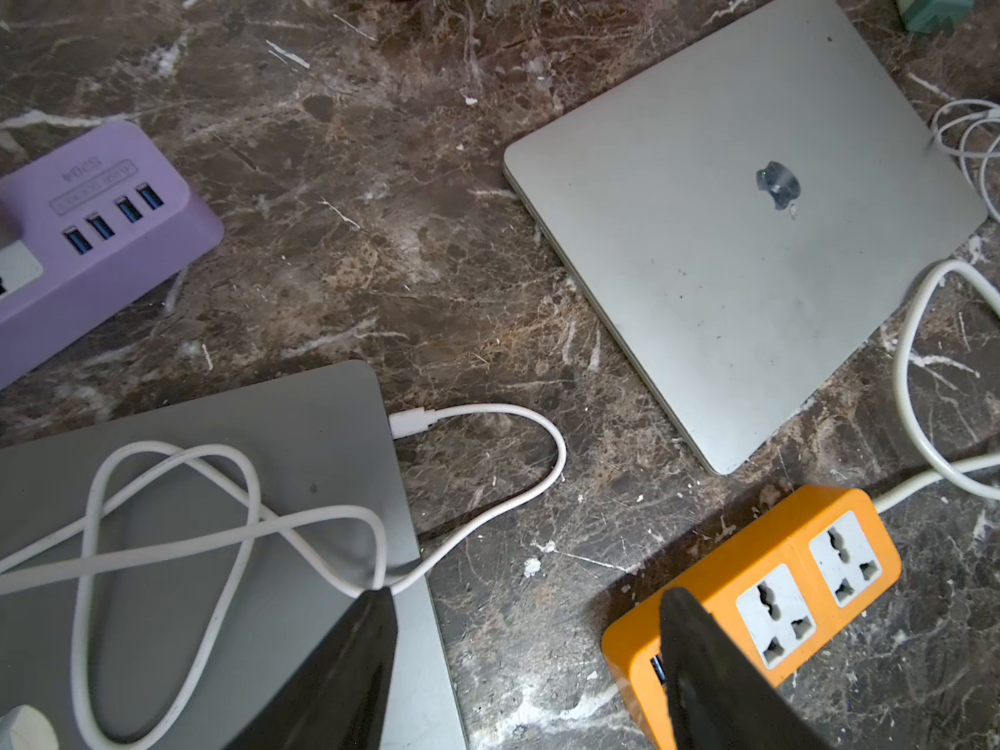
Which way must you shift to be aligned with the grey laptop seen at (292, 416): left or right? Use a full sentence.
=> Relative to the end effector, the grey laptop seen at (292, 416) falls on the left.
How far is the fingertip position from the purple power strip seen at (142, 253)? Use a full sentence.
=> Measured from the fingertips, the purple power strip seen at (142, 253) is 21.1cm away.
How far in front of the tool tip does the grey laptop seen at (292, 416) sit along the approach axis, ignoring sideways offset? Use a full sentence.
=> Depth-wise, along the approach, the grey laptop seen at (292, 416) lies in front of the fingers by 10.0cm.
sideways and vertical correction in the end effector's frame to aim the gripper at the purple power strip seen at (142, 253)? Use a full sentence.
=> To center the purple power strip seen at (142, 253) on the tool axis, the gripper moves 16.5cm to the left and 5.0cm up.
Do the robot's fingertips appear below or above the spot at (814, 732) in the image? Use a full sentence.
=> In the image, the robot's fingertips are above the spot at (814, 732).
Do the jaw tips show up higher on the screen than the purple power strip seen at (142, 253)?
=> No.
